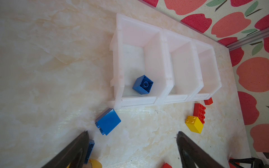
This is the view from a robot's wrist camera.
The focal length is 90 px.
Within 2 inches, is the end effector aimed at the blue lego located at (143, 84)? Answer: Yes.
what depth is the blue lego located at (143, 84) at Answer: 9.1 inches.
